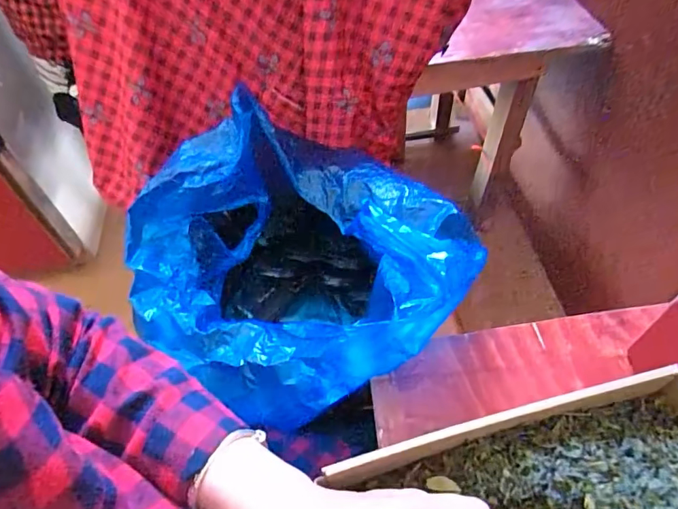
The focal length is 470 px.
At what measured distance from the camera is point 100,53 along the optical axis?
0.614 m

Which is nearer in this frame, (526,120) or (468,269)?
(468,269)

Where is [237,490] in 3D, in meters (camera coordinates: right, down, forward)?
(-0.058, 0.135, 0.269)

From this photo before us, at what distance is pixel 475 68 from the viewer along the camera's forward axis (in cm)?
82.6

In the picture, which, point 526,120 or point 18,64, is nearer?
point 526,120

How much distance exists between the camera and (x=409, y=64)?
627mm

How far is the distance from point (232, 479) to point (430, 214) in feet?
0.997

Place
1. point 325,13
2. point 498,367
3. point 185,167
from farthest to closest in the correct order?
1. point 325,13
2. point 185,167
3. point 498,367

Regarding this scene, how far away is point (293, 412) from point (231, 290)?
27.3 cm

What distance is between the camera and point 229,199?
51.5 centimetres

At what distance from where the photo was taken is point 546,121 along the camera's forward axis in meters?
1.037

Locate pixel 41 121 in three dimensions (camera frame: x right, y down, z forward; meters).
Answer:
(-0.826, -0.370, 1.308)

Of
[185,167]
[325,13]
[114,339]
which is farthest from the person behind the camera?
[325,13]

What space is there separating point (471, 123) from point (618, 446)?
148.6 cm

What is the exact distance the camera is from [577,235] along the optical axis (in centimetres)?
121.8

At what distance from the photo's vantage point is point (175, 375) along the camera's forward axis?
13.02 inches

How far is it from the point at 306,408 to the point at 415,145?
126.5 cm

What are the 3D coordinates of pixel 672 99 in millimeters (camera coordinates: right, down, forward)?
(664, -308, 939)

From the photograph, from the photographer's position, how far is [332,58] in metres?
0.609

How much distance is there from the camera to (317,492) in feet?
0.918

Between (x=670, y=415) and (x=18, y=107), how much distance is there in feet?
5.097

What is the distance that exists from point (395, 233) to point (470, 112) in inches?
54.37

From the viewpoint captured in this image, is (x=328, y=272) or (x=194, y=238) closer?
(x=194, y=238)
